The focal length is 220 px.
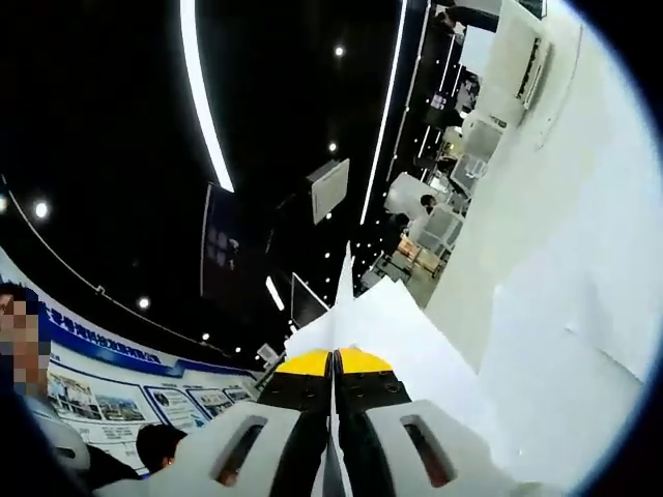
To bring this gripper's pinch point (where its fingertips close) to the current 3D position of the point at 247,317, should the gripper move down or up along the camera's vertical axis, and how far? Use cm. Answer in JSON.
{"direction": "down", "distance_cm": 24.8}

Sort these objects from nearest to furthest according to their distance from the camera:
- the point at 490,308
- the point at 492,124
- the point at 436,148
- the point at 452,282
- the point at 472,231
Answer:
the point at 490,308 < the point at 452,282 < the point at 472,231 < the point at 492,124 < the point at 436,148

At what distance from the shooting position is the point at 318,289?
5.604 metres

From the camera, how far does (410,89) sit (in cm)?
401.8

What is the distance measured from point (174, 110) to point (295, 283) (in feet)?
6.548

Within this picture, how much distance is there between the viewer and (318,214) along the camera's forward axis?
11.910 feet

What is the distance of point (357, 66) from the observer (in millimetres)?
2561

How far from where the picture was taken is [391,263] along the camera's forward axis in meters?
5.138

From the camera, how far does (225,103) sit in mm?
1633

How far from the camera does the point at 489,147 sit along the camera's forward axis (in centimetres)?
153.8

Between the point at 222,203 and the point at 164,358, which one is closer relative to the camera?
the point at 222,203

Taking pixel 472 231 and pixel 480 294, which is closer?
pixel 480 294

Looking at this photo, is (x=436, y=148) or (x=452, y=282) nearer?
(x=452, y=282)

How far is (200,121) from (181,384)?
2.759 metres

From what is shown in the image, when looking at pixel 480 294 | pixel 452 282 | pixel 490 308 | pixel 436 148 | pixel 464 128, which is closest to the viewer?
pixel 490 308

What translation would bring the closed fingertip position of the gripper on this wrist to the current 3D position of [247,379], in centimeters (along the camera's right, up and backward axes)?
(-198.1, -292.7, -403.4)

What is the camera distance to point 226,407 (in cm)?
218.7

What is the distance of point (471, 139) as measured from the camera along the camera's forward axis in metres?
1.653

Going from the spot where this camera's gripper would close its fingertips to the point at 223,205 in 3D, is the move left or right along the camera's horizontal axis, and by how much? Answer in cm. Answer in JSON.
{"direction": "left", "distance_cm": 41.5}

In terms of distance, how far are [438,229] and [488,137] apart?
1.453 meters

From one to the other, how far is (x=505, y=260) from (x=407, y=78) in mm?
5478

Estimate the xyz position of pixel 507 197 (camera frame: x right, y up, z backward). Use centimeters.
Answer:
(35.2, 10.9, -32.5)

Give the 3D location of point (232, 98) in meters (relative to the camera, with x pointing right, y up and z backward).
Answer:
(-1.018, 1.562, -1.663)

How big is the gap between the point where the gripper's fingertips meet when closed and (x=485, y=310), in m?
0.190

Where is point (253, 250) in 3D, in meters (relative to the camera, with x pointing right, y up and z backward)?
(-0.286, 0.004, -0.761)

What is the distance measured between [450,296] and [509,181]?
0.293 metres

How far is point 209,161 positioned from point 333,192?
89.44 inches
